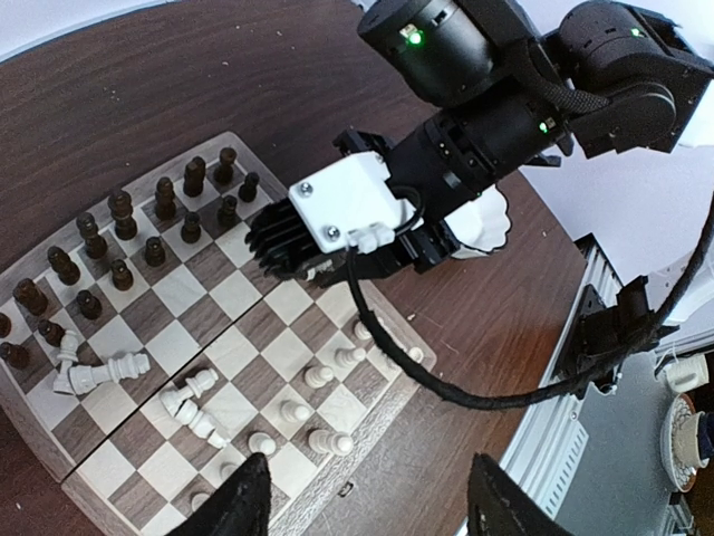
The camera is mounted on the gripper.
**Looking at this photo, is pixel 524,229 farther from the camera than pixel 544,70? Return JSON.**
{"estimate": true}

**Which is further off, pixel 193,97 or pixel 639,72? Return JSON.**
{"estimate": "pixel 193,97"}

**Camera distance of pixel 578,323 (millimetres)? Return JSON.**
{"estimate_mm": 487}

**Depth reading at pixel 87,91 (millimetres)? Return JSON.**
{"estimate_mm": 281}

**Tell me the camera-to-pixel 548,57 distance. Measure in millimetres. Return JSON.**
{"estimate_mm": 151}

